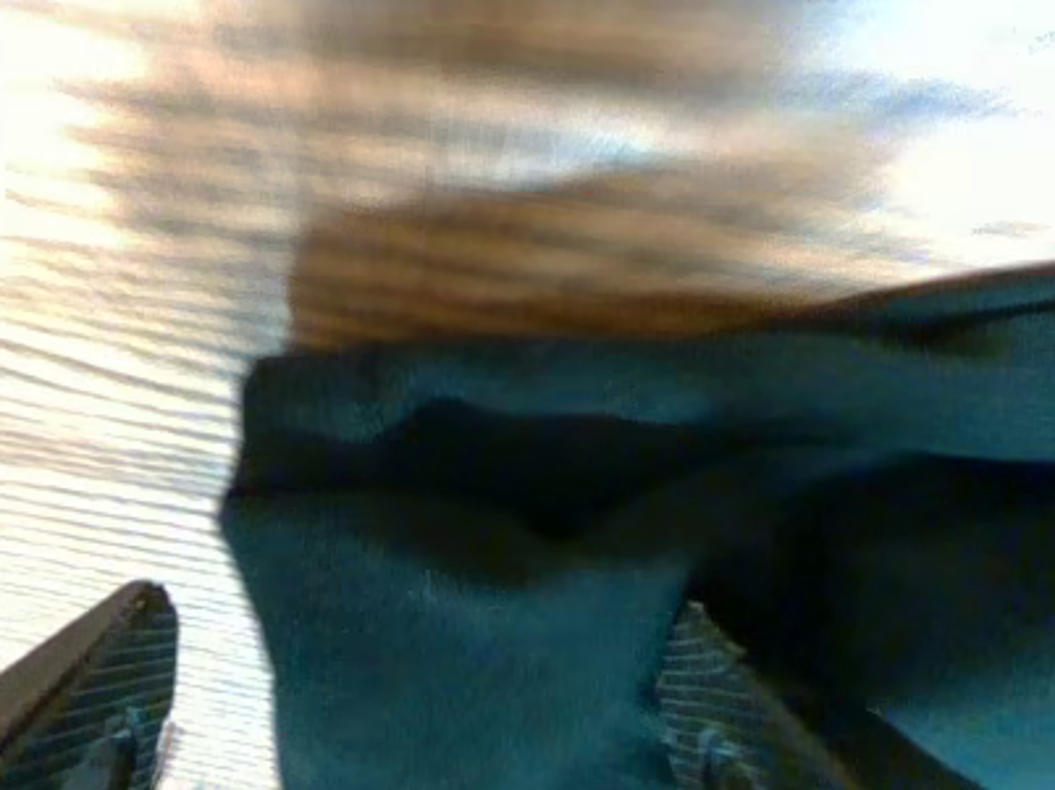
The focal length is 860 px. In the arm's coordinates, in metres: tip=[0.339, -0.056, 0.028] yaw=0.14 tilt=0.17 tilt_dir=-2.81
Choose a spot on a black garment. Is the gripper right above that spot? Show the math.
Black garment: pixel (935, 473)
Spot straight below the gripper: (439, 546)
Gap right in the picture ≈ 0.059 m
Gap up in the picture ≈ 0.012 m
Picture right, in the arm's axes = (cos(yaw), sin(yaw)) = (cos(0.14), sin(0.14)) = (0.990, 0.140)
Picture up, in the arm's axes = (-sin(yaw), cos(yaw)) = (-0.140, 0.990)
Move = gap right * picture right + gap up * picture up = 0.059 * (0.990, 0.140) + 0.012 * (-0.140, 0.990) = (0.057, 0.020) m
Goal = tip + move = (0.339, -0.056) + (0.057, 0.020) = (0.396, -0.036) m
Length of the move = sqrt(0.057^2 + 0.020^2) = 0.060 m
Lined up (within 0.02 m)? 0.060 >= 0.02, so no
